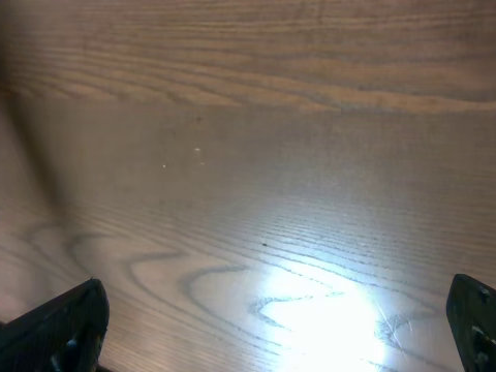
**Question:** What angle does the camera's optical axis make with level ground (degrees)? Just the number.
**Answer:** 64

